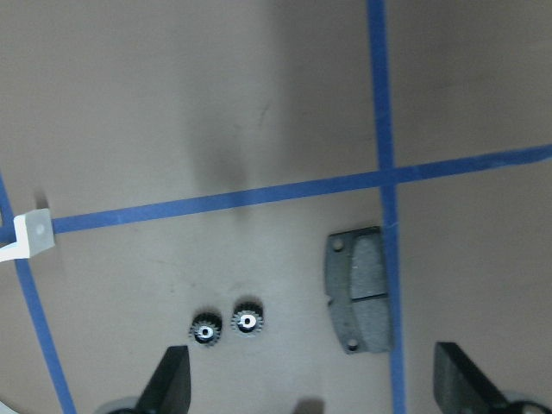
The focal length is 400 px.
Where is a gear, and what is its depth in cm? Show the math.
Position in the image: (247, 321)
Edges: (247, 303), (247, 336)
Size in pixels = 336 - 303 = 33 px
True size ~ 2.2 cm
Depth = focal length * true size / size in pixels = 400 * 2.2 / 33 = 26.7 cm
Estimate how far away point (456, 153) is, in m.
0.247
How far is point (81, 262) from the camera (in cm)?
26.3
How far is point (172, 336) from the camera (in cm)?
27.8
